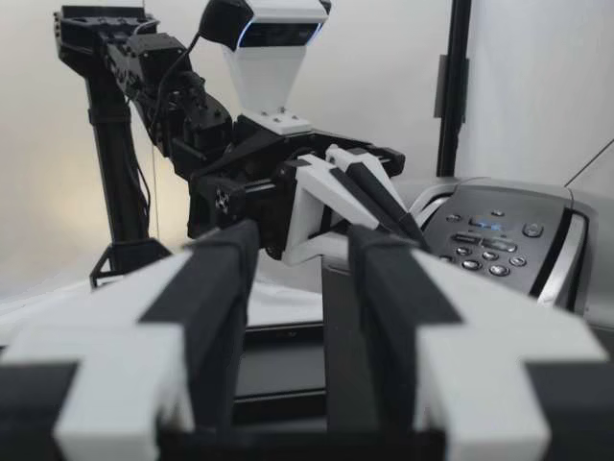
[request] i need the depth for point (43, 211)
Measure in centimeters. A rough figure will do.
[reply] 94 centimetres.
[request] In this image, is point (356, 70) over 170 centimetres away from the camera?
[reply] Nope.
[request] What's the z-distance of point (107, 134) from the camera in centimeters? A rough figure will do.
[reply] Point (107, 134) sits about 58 centimetres away.
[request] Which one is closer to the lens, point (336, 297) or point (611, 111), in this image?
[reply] Looks like point (336, 297).
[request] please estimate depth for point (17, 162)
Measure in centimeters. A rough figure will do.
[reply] About 91 centimetres from the camera.
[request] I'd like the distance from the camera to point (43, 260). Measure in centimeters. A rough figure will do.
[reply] It's about 95 centimetres away.
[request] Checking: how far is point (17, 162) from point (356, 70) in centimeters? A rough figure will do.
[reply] approx 53 centimetres
